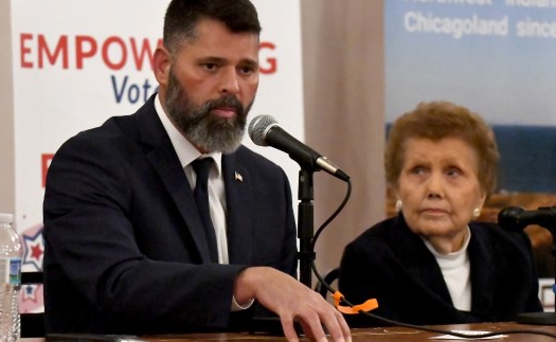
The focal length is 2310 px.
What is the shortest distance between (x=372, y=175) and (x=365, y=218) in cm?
19

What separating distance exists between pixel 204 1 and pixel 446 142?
1.61 metres

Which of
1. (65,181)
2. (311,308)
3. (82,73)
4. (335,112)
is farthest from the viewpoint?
(335,112)

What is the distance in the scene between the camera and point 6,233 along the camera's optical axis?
5694 mm

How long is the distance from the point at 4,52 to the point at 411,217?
2.10 m

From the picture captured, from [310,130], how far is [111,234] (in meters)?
4.50

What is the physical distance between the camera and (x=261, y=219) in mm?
6528

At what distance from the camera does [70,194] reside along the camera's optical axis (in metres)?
5.67

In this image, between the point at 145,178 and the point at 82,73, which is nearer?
the point at 145,178

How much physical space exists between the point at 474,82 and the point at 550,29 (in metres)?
0.44

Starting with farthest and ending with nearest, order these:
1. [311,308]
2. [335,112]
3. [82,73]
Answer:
[335,112] > [82,73] > [311,308]

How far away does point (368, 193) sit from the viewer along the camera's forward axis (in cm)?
1004

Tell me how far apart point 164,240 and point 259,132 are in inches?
20.5

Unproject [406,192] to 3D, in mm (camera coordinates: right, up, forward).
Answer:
(418, -69, 7524)

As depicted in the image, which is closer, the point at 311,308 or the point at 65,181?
the point at 311,308

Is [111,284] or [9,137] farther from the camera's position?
[9,137]

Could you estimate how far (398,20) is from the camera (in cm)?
1001

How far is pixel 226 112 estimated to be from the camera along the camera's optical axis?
6.13 m

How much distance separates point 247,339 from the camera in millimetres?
5103

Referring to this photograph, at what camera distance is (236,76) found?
611cm

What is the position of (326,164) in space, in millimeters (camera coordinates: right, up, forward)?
(113, 15, 5347)

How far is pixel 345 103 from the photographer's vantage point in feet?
32.7

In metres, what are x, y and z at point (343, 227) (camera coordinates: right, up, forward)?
(0.29, -0.24, 10.03)
